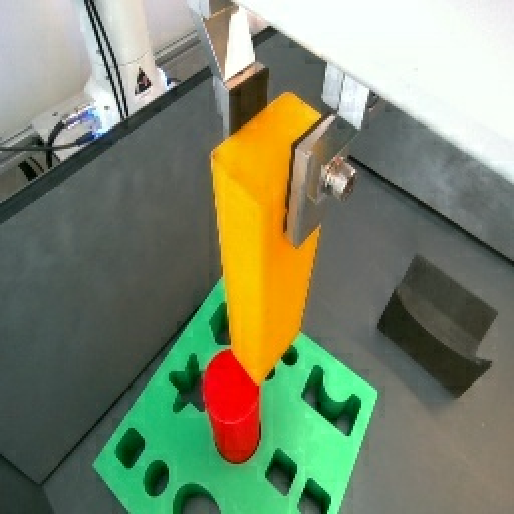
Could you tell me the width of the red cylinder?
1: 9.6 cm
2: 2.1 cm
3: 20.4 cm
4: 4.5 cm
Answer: 4: 4.5 cm
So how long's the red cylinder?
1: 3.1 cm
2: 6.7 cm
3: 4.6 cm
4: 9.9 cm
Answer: 4: 9.9 cm
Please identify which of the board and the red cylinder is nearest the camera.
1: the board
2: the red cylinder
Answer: 2: the red cylinder
